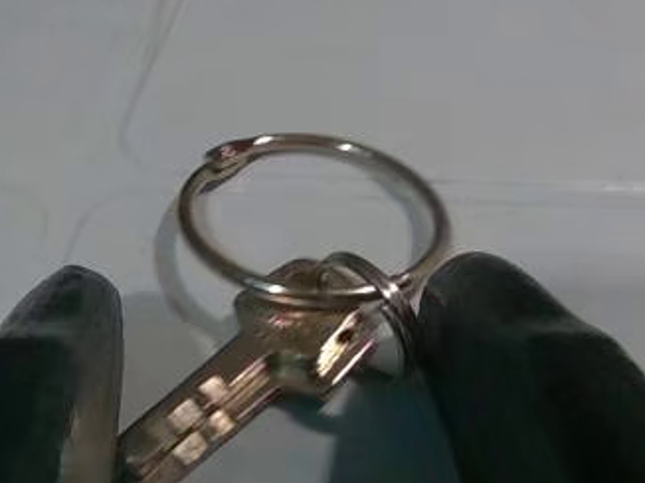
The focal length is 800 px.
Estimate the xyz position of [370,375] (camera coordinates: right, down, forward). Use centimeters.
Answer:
(0.6, 1.8, 10.8)

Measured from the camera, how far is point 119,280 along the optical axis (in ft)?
0.37

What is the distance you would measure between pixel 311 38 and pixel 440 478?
0.10 metres

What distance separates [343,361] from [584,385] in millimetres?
38

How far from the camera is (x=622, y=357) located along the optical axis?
0.08 m

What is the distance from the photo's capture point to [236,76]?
0.15 m

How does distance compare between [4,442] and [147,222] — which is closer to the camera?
[4,442]

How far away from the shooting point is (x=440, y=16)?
0.558 feet

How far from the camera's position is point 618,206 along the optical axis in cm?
13.3

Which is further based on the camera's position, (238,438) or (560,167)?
(560,167)

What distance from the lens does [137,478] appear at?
88 millimetres

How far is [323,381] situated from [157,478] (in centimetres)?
2.5

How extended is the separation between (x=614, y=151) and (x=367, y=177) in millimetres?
45

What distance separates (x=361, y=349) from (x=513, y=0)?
0.10 m

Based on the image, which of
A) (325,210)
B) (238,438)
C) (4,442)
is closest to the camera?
(4,442)

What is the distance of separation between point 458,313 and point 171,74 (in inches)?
3.08

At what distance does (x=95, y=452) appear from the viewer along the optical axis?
8.4 cm

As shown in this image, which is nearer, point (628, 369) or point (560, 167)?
point (628, 369)

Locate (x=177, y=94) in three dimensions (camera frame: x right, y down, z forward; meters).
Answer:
(-0.027, -0.027, 0.143)

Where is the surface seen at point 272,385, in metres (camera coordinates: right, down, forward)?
(-0.007, 0.018, 0.100)

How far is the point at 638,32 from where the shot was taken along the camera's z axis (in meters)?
0.17

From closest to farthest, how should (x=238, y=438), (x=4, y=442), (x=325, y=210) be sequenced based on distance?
(x=4, y=442) < (x=238, y=438) < (x=325, y=210)

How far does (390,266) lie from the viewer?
116mm
